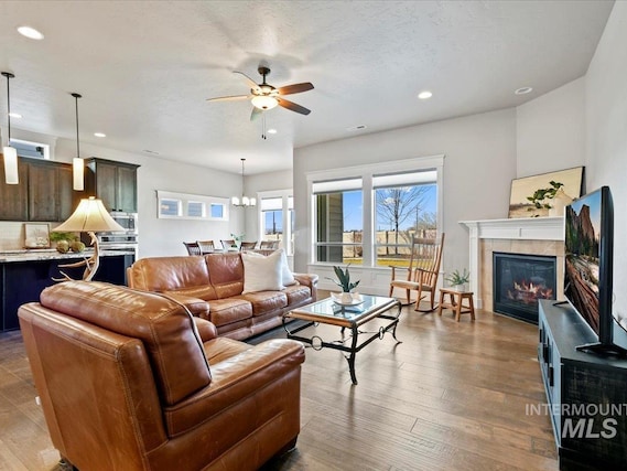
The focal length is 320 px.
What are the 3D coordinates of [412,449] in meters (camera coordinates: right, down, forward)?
(0.54, 1.16, 1.75)

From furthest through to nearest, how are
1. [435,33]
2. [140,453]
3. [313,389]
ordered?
[435,33], [313,389], [140,453]

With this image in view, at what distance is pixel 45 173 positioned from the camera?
5.47m

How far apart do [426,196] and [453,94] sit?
175 cm

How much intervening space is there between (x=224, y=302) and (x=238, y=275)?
770mm

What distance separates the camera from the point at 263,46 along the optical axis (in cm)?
308

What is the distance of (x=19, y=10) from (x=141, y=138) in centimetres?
364

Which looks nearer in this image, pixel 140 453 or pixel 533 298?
pixel 140 453

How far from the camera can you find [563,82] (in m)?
3.91

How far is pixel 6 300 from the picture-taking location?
376 cm

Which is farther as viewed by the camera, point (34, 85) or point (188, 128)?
point (188, 128)

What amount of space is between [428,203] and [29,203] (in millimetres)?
6739

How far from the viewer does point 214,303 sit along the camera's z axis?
3.19m

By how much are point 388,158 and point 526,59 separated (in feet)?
8.35

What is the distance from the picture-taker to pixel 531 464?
5.35ft

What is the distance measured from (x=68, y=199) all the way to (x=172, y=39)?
176 inches

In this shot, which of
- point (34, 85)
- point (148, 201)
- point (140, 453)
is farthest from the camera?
point (148, 201)

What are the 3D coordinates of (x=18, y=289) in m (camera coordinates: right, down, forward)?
(-3.63, 0.66, 3.86)

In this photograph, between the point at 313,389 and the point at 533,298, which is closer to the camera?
the point at 313,389

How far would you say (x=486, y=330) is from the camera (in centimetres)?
375

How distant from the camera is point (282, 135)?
5963 mm

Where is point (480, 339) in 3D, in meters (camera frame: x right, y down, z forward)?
(1.80, 1.11, 3.46)

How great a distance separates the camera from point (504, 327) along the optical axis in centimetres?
387
